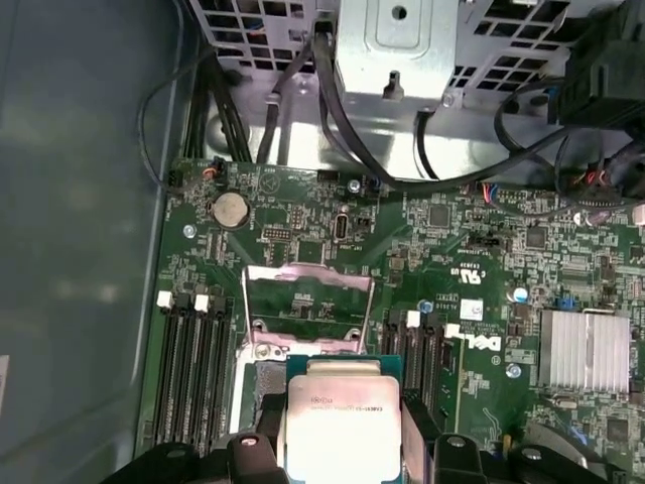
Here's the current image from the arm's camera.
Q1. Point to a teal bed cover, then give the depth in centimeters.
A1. No teal bed cover in view, so I can't say.

